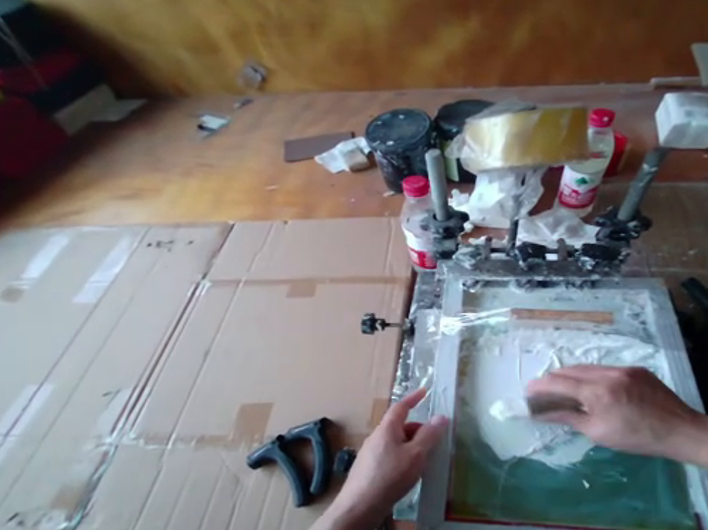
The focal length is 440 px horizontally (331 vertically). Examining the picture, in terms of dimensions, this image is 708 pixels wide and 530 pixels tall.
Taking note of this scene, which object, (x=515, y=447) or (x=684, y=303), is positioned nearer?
(x=515, y=447)

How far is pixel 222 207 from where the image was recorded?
1.008 m

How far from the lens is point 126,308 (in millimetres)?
814

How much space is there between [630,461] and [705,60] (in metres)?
0.880

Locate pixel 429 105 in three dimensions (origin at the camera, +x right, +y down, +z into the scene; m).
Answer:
(0.216, -0.576, 1.253)

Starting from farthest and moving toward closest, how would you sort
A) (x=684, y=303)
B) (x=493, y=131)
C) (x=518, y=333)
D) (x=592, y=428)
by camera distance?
(x=684, y=303) > (x=518, y=333) > (x=493, y=131) > (x=592, y=428)

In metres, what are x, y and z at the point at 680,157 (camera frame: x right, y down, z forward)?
(0.665, -0.296, 0.829)

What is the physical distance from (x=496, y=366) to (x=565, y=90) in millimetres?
1067

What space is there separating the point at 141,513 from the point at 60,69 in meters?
1.418

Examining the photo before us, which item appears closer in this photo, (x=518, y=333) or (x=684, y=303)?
(x=518, y=333)

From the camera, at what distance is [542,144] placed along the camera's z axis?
34.5cm

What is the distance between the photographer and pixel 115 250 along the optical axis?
954mm

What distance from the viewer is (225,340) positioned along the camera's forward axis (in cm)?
70.2

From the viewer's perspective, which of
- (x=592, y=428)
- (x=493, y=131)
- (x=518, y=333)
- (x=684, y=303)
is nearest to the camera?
(x=592, y=428)

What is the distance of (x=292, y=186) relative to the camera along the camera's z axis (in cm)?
100.7

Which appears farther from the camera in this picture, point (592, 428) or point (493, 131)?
point (493, 131)

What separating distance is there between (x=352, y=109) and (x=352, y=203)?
1.719 feet

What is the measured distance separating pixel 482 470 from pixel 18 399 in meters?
0.688

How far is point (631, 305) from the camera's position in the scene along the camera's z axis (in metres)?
0.461

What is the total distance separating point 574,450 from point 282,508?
0.334 metres

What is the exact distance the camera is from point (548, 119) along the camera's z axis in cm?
33.8

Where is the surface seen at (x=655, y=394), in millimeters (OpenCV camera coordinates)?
(215, 123, 273)

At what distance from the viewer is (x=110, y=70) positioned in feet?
4.749
